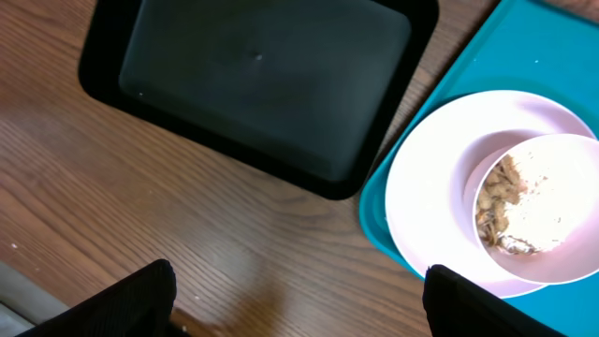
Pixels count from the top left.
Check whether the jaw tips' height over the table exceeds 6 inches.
Yep

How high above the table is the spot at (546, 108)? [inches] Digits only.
0.7

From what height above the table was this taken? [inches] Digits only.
11.5

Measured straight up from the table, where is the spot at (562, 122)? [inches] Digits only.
0.7

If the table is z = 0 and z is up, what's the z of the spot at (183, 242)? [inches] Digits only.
0.0

